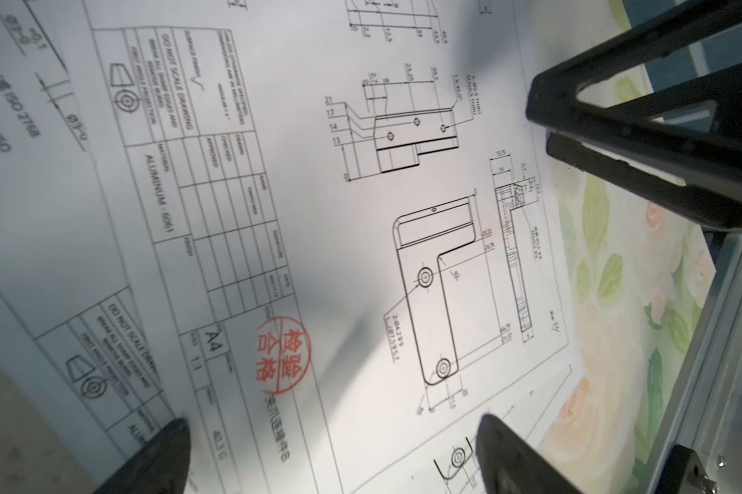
The lateral move that lines the hand up with the red stamp is 0.016 meters to the left.
The camera sees the drawing sheet at (322, 166) at a depth of 0.114 meters.
The vertical component of the red stamp's offset from the gripper axis, in the wrist image, is 0.013 meters up.
In the left-right direction, the drawing sheet at (322, 166) is displaced from the claw by 0.002 meters to the left.
The red stamp is at a depth of 0.108 meters.
